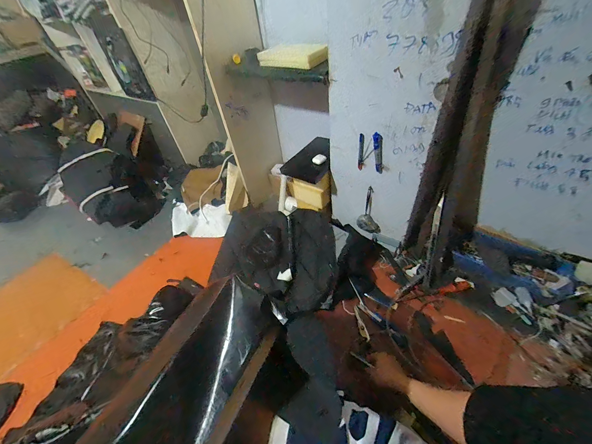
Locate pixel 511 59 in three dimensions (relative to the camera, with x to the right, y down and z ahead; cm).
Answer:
(54.4, -41.0, 63.5)

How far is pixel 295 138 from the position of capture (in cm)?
127.3

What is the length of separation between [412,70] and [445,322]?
0.78 metres

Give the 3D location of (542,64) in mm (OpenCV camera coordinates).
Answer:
(633, -404, 647)

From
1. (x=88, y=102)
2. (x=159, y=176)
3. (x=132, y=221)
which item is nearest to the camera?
(x=132, y=221)

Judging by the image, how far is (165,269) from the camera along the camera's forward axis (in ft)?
3.71

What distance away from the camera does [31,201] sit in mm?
1598

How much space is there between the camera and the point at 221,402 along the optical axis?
1.148ft

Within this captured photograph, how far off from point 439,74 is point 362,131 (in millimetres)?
242

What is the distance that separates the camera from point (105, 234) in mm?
1345

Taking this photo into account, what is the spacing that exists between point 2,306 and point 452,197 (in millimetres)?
1928

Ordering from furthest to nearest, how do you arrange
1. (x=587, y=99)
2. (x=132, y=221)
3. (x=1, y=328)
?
(x=132, y=221), (x=1, y=328), (x=587, y=99)

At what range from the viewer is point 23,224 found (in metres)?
1.49

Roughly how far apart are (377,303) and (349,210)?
0.38 m

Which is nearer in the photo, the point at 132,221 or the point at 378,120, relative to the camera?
the point at 378,120

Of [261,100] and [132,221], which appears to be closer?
[261,100]

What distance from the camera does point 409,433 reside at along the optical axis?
431 mm

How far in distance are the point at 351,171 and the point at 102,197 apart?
4.093 ft

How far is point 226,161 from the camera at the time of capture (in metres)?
1.32

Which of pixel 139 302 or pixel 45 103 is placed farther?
pixel 45 103

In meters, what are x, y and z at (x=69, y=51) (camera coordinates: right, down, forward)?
(-1.425, -1.074, 1.585)

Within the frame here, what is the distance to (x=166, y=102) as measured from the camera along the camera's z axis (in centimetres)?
128.4

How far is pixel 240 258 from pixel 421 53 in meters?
0.86
